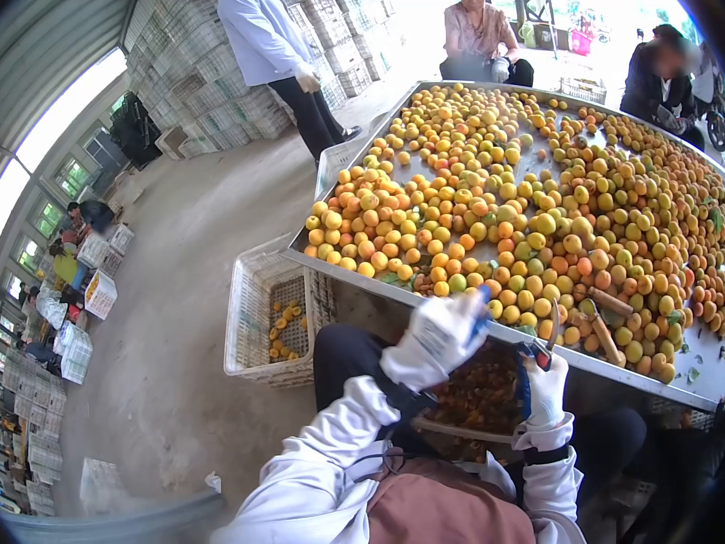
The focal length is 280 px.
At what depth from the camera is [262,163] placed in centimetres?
200.8

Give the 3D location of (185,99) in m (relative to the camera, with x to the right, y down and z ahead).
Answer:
(-1.734, -1.730, 1.948)

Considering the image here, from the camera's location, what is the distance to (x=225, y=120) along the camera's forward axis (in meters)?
2.06

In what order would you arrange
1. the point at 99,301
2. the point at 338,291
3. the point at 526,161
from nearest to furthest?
the point at 526,161
the point at 338,291
the point at 99,301

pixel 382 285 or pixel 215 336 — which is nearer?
pixel 382 285

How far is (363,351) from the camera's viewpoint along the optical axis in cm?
47.8

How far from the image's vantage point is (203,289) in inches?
57.55

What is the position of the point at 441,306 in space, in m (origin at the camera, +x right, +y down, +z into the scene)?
(0.105, 0.046, 0.358)

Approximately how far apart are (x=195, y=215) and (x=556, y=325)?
238.2 centimetres

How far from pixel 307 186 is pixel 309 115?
1.760 ft

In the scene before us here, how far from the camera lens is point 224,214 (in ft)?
5.94

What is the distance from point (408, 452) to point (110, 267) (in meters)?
3.23

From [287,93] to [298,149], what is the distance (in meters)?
0.76

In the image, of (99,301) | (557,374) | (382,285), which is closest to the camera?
(557,374)

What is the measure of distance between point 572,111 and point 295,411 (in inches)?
62.27

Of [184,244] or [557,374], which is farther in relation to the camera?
[184,244]

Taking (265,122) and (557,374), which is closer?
(557,374)

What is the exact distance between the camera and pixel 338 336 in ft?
1.61

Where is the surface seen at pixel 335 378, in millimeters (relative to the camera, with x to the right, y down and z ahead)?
(-47, 190, 469)

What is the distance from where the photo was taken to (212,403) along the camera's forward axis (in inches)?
40.77

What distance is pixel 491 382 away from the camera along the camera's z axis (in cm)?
70.4

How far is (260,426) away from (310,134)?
4.551ft

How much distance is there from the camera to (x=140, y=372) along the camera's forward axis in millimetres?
1269
